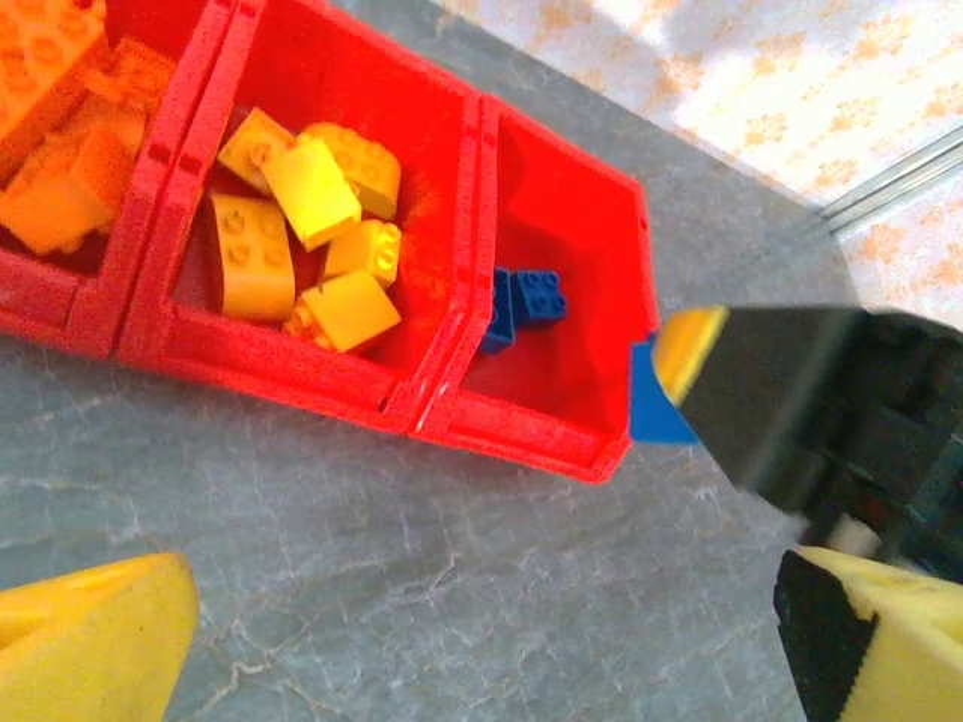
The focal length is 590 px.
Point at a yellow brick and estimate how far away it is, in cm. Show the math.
Location: (309, 187)
Edges: (281, 207), (342, 172)
Size in pixels = √((342 - 281)² + (207 - 172)²) = 70 px
Real size ≈ 3.2 cm
Distance = focal length · real size / size in pixels = 590 · 3.2 / 70 = 27.0 cm
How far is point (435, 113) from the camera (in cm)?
31.5
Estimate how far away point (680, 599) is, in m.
0.362
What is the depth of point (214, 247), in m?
0.268
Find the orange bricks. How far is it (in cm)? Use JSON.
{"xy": [68, 167], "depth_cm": 19.8}
